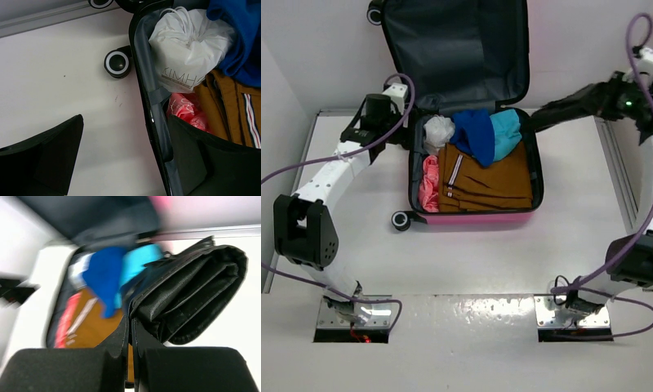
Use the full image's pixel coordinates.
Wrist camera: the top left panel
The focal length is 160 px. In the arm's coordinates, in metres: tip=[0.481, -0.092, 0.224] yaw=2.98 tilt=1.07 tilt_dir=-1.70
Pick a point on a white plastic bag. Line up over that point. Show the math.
White plastic bag: pixel (187, 45)
Where the gripper would land: (135, 124)
Offset right in the picture ~ 0.087 m
Offset up in the picture ~ 0.111 m
Picture right, in the arm's axes = (cos(yaw), sin(yaw)) = (cos(2.98), sin(2.98)) = (-0.987, 0.161)
Picture up, in the arm's axes = (-sin(yaw), cos(yaw)) = (-0.161, -0.987)
Move = offset right * picture right + offset up * picture up = 0.087 * (-0.987, 0.161) + 0.111 * (-0.161, -0.987) = (-0.104, -0.096) m
New position = tip + move = (0.481, -0.092) + (-0.104, -0.096) = (0.377, -0.188) m
Distance to move = sqrt((-0.104)**2 + (-0.096)**2) = 0.142 m
Lined up before moving (within 0.02 m)? 0.142 >= 0.02, so no
